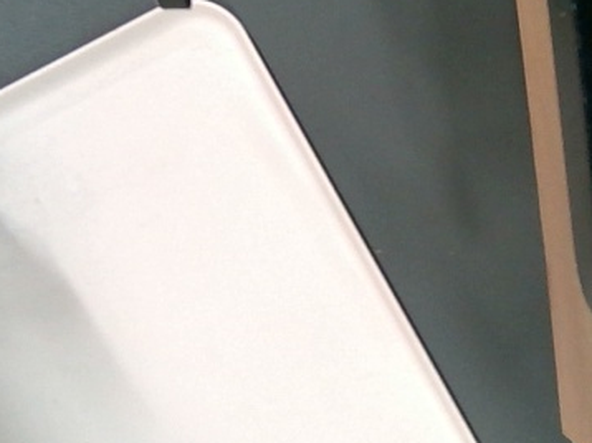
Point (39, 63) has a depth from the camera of 38.7 centimeters.
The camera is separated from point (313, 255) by 39.5 centimeters.
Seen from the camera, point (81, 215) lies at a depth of 38.9 centimeters.
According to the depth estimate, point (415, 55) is 39.9 centimeters from the camera.
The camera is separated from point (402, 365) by 39.9 centimeters.
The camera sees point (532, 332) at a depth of 40.4 centimeters.
